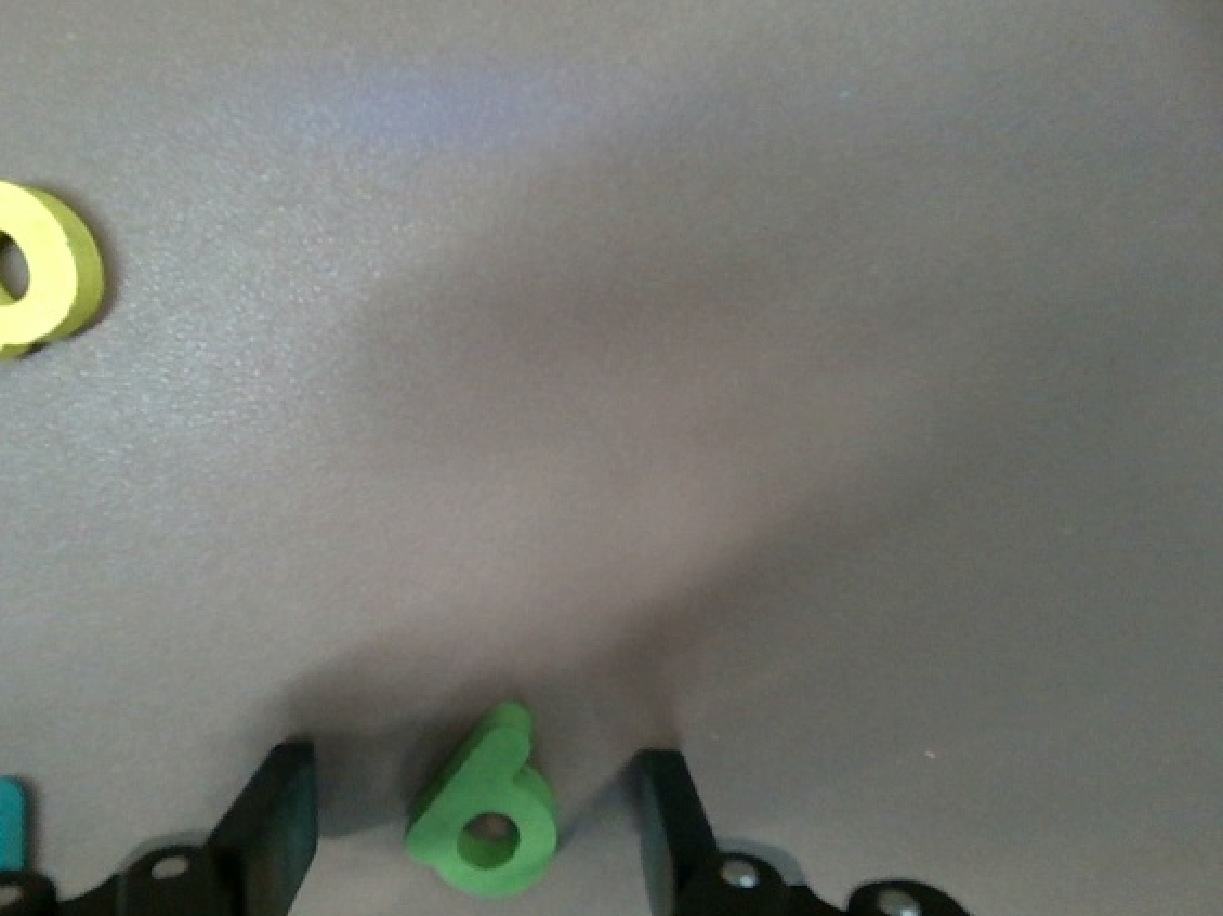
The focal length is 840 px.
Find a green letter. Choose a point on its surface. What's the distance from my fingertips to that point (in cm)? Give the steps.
Where the fingertips would meet: at (480, 789), depth ≈ 16.4 cm
Green letter: at (498, 782), depth ≈ 14.5 cm
Forward = object depth − fingertip depth = 14.5 − 16.4 = -1.9 cm
Right of the fingertips ≈ 0.4 cm
Down from the fingertips ≈ -0.8 cm
Total distance = √(forward² + right² + down²) = √((-1.9)² + 0.4² + (-0.8)²) = 2.1 cm
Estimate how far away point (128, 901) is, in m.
0.107
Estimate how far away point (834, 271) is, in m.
0.131
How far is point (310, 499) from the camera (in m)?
0.141
